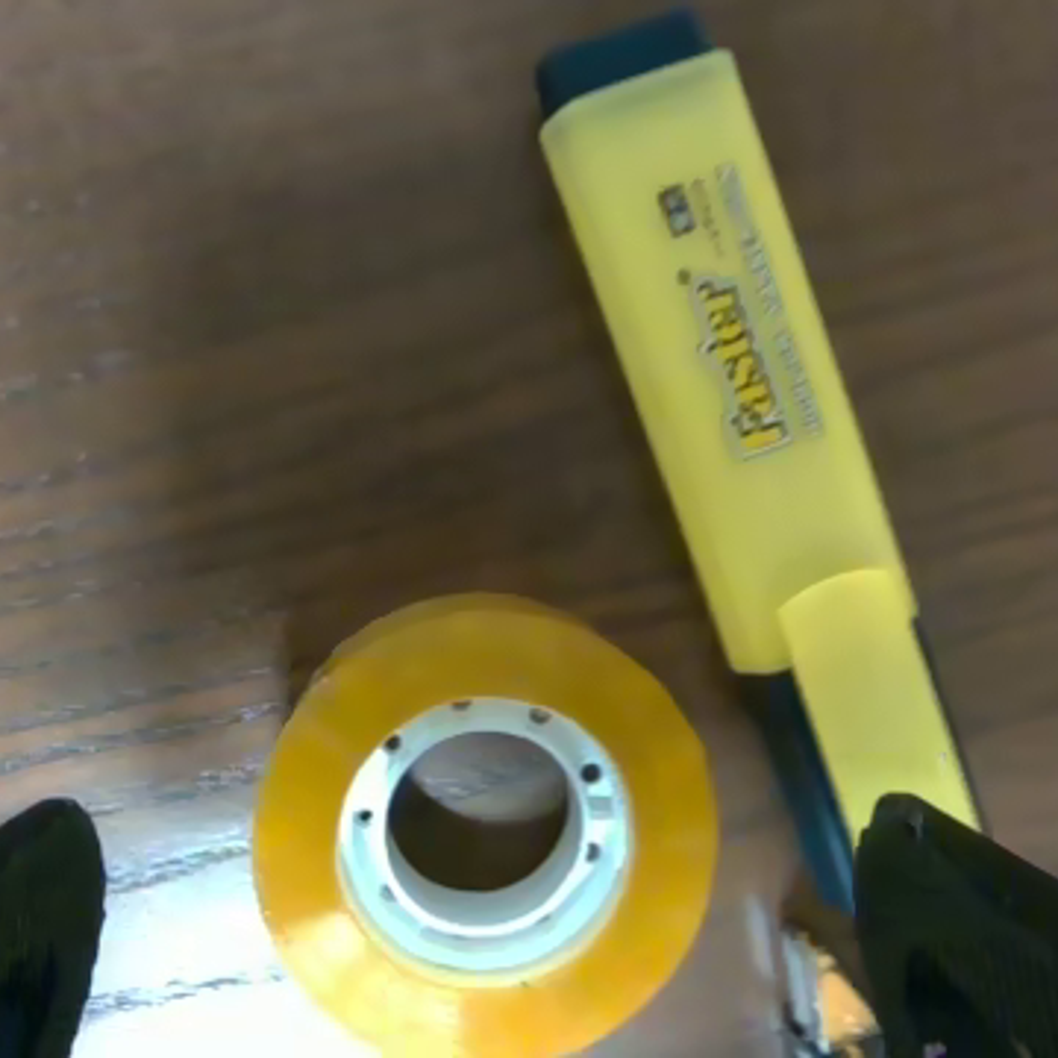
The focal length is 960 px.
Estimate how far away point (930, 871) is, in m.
0.080
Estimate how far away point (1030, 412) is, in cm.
13.2
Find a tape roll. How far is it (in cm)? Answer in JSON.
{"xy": [454, 971], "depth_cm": 11.3}
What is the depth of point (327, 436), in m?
0.128
